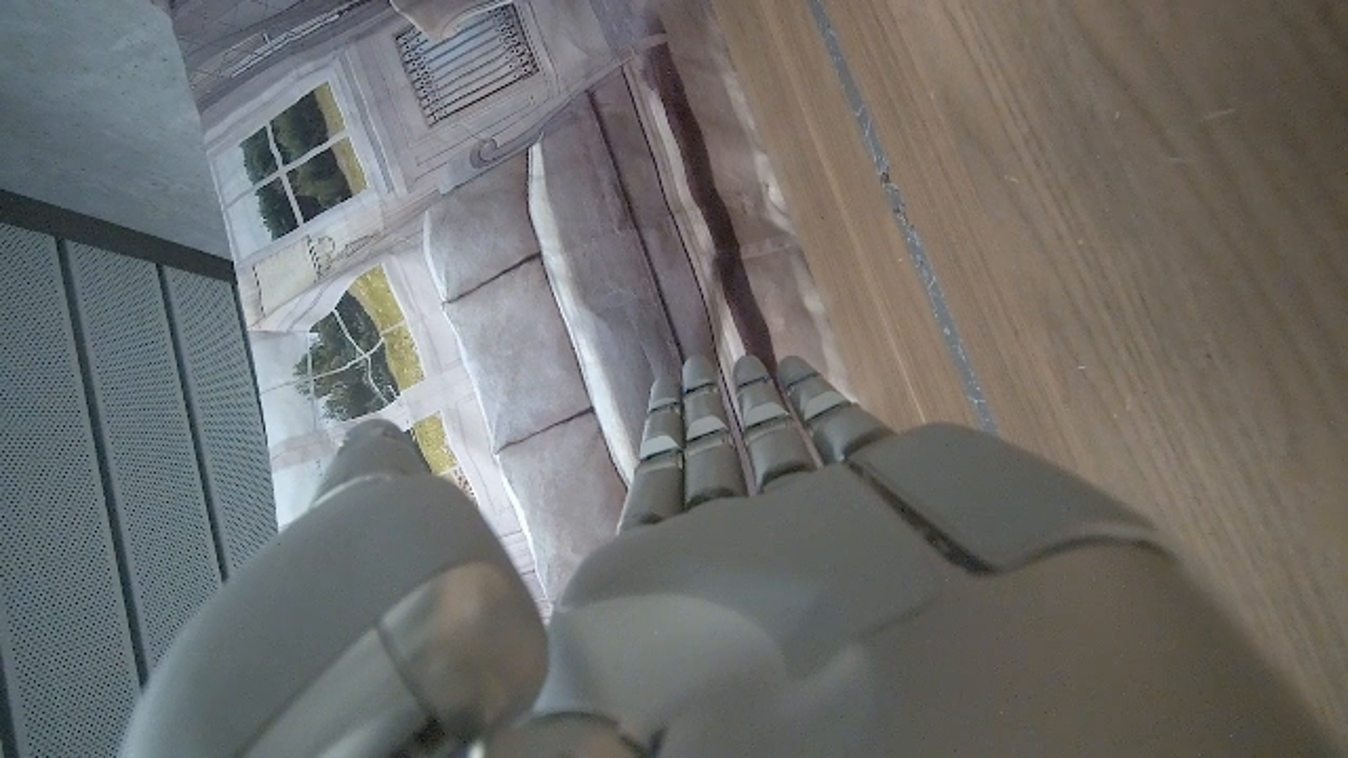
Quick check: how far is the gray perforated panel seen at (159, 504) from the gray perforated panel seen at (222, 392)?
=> 307 mm
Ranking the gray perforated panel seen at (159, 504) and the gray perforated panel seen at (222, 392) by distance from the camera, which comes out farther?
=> the gray perforated panel seen at (222, 392)
